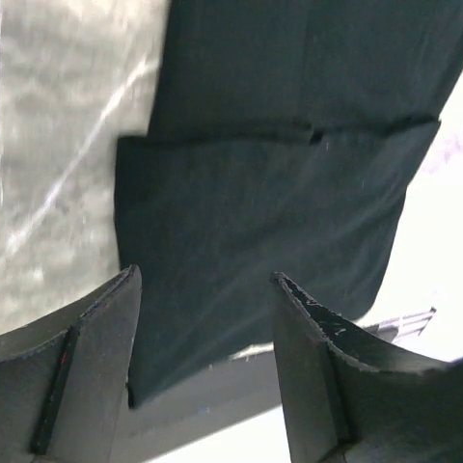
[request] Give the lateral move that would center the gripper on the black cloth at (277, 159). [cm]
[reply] right: 4.1
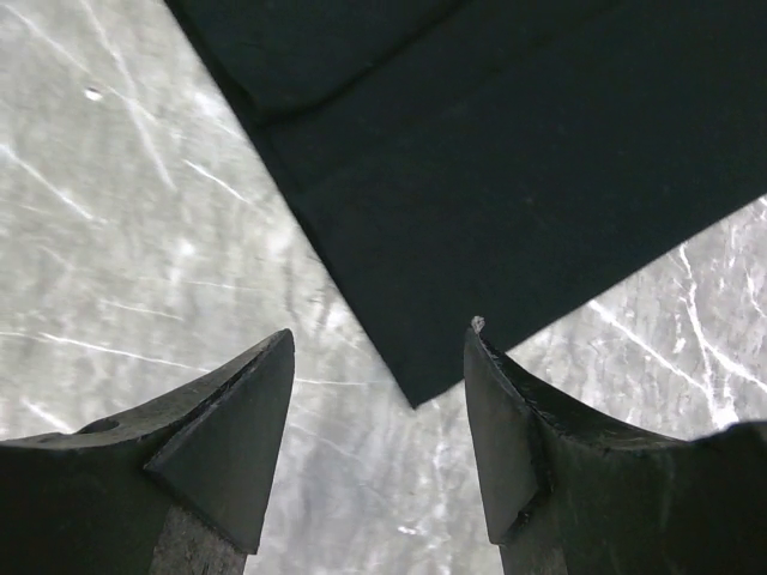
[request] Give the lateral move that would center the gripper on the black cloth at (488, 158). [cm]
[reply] right: 5.0
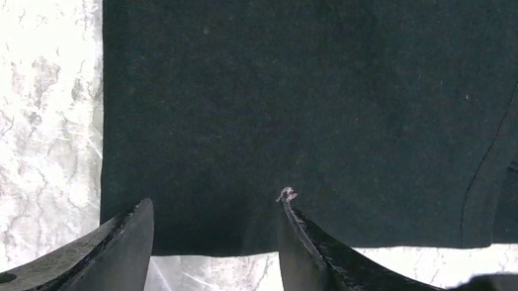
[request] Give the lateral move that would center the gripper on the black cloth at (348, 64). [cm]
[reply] right: 6.4
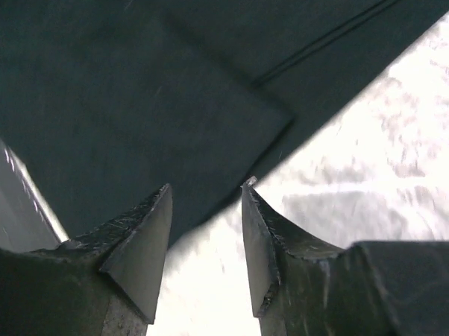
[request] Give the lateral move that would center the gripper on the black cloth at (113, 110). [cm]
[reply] left: 8.4
